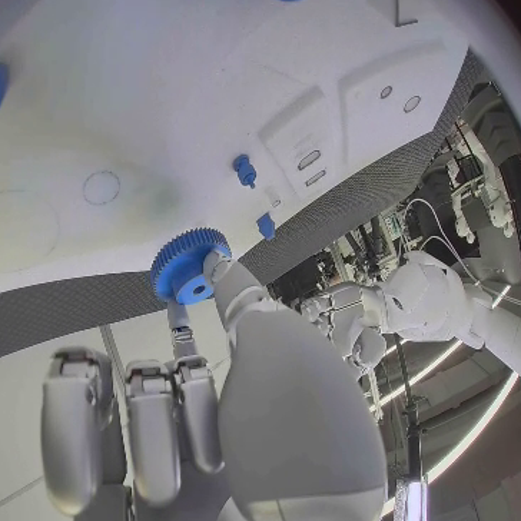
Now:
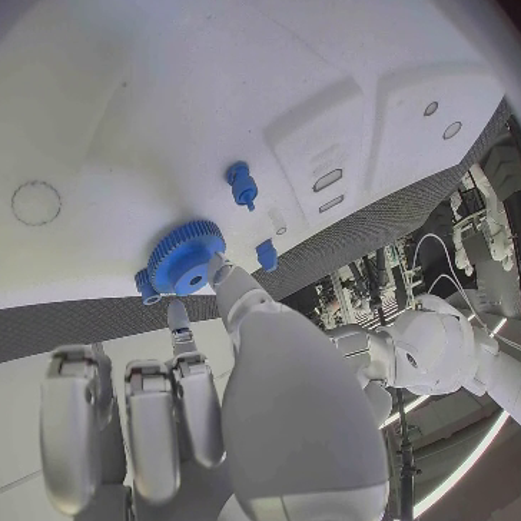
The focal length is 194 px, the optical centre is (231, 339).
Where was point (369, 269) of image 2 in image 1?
[366, 239]
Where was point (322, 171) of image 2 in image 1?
[303, 153]
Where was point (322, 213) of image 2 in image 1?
[309, 187]
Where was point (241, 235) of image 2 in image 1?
[245, 210]
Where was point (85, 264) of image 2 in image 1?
[126, 237]
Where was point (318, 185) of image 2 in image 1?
[302, 164]
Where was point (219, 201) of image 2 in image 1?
[229, 183]
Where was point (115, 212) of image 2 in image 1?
[156, 195]
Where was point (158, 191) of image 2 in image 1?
[186, 179]
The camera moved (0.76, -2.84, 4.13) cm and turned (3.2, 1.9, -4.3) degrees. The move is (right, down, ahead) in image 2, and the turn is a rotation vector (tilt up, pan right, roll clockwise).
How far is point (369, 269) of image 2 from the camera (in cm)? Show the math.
Same point in image 1: (366, 239)
Lens distortion: too large to triangulate
Depth by eye: about 61.6 cm
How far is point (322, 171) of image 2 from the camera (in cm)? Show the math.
Same point in image 1: (303, 153)
Lens distortion: too large to triangulate
Depth by eye: about 10.0 cm
